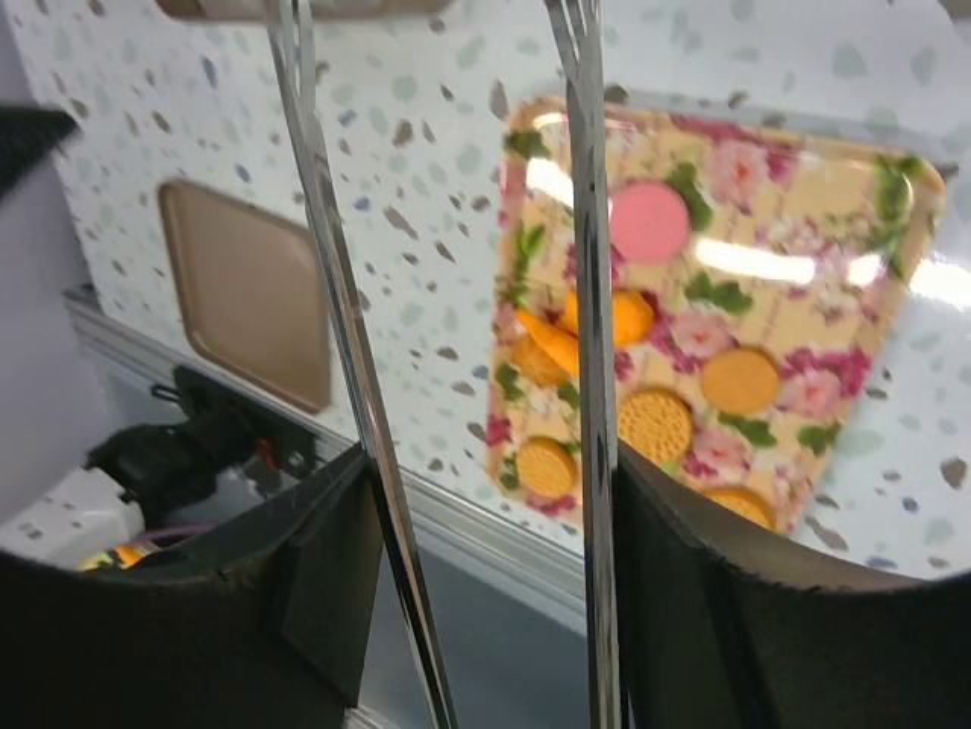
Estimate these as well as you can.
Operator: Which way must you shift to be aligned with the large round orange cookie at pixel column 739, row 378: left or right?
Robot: Right.
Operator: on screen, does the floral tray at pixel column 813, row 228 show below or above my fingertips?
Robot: Above.
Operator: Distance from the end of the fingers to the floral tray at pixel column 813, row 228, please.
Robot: 22.8cm.
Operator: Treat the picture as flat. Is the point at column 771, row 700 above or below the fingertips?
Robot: Below.
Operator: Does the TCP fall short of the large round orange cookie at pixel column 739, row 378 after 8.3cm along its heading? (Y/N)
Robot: Y.
